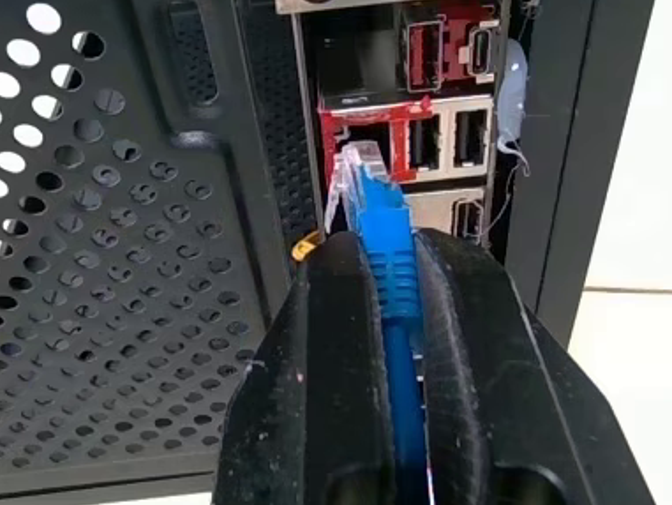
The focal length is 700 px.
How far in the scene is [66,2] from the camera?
101mm

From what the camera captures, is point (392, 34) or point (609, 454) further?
point (392, 34)

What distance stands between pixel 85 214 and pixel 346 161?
0.053 meters

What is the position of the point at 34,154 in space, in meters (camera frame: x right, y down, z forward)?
(-0.053, -0.017, 0.120)

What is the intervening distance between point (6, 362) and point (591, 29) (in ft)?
0.467

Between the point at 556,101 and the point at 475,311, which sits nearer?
the point at 475,311

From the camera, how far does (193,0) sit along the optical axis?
0.104 m

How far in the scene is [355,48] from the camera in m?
0.118

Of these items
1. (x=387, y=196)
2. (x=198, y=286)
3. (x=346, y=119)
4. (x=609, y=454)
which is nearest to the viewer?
(x=609, y=454)

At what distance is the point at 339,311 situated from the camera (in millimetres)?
73

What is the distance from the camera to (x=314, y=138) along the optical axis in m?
0.128

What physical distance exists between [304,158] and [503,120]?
37mm

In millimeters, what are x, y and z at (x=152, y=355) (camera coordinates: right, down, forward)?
(-43, 24, 165)

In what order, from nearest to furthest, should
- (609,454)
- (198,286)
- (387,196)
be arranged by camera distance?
(609,454)
(387,196)
(198,286)

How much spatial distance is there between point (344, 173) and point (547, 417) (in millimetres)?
59

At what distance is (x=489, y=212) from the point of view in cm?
14.4

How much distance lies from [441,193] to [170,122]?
55mm

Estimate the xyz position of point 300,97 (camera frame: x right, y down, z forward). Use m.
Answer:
(-0.006, -0.028, 0.123)

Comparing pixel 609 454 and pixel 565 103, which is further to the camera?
pixel 565 103

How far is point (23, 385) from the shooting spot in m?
0.168

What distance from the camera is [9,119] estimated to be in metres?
0.114

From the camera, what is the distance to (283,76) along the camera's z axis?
0.120 meters
